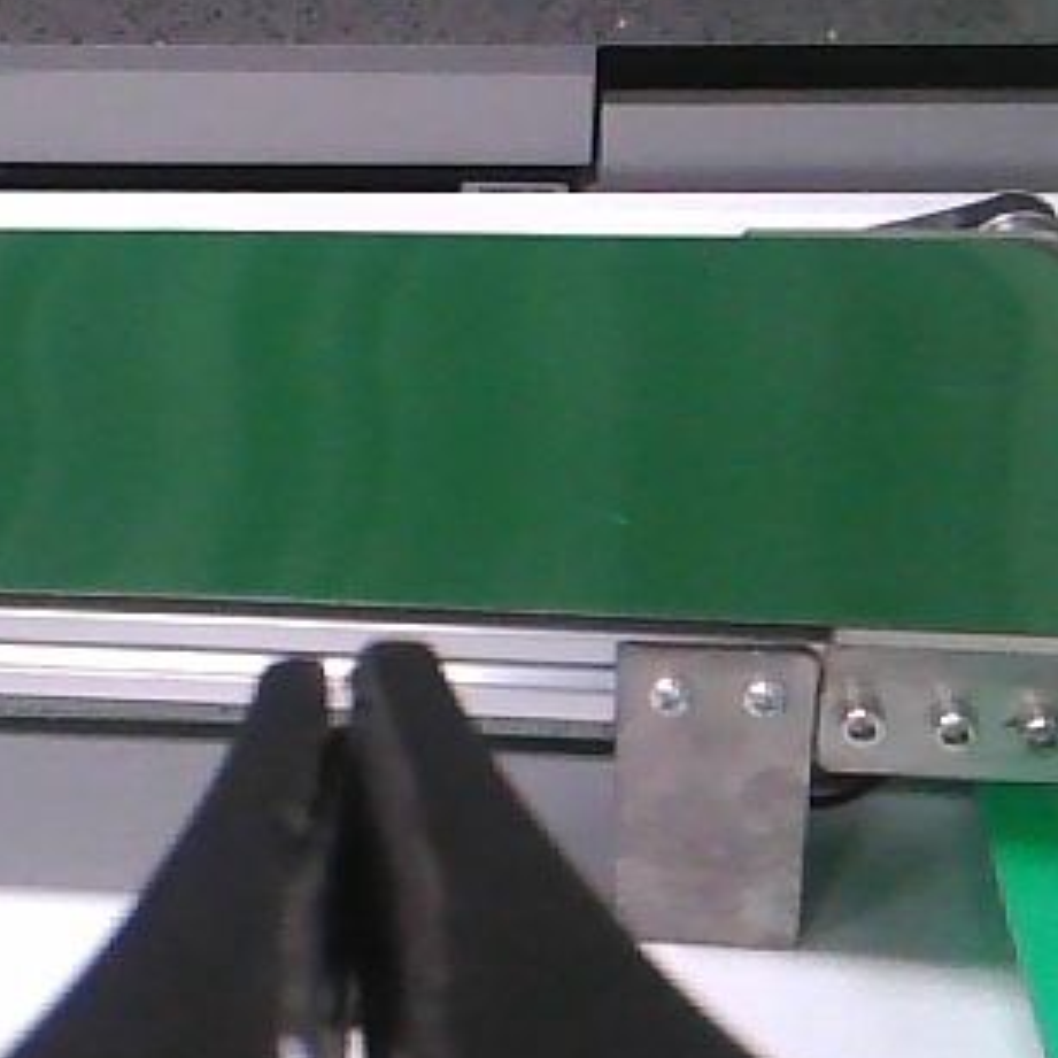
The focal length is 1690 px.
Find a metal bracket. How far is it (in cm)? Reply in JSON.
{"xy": [708, 718], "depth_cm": 29.4}
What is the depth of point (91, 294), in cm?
40.7
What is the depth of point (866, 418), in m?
0.345
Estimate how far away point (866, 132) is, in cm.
59.6
